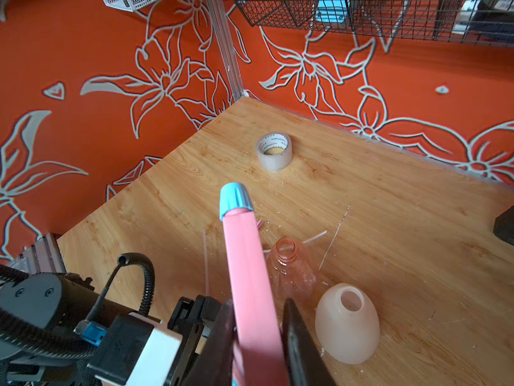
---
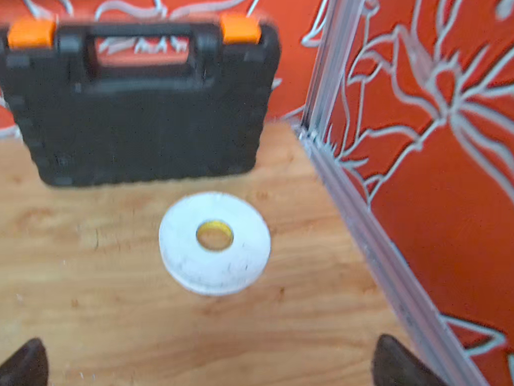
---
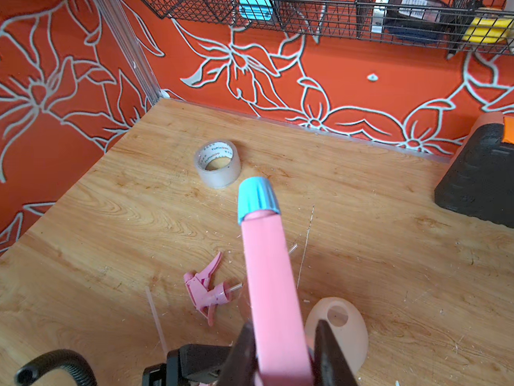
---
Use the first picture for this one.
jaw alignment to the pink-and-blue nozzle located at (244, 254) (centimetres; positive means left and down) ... (0.7, -2.5)
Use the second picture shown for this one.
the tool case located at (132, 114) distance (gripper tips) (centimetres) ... 28.4
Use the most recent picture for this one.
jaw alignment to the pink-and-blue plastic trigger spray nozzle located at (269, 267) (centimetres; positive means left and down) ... (0.7, -2.5)
